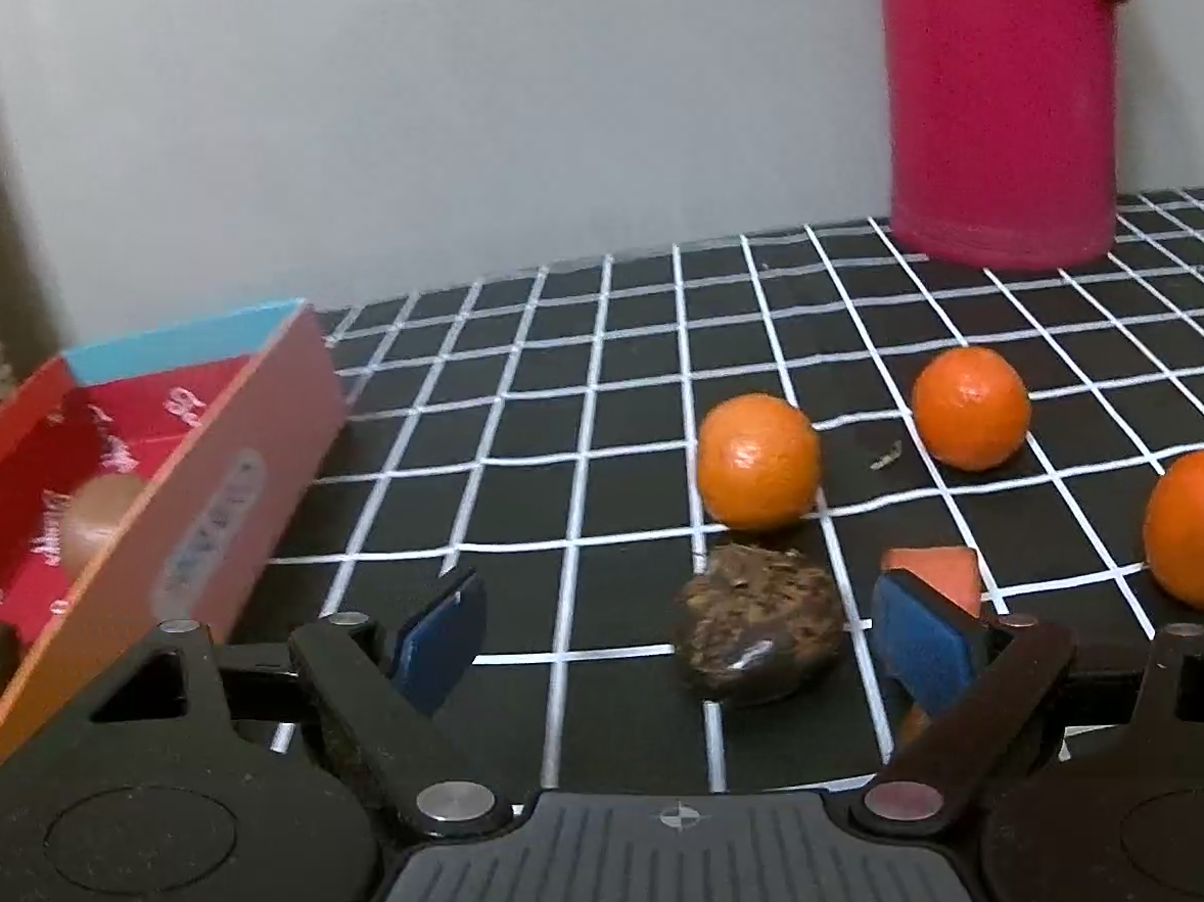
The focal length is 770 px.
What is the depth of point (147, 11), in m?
0.37
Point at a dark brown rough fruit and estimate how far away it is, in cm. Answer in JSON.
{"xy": [762, 616], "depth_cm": 16.7}
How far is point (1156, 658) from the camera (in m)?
0.08
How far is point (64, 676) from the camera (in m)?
0.13
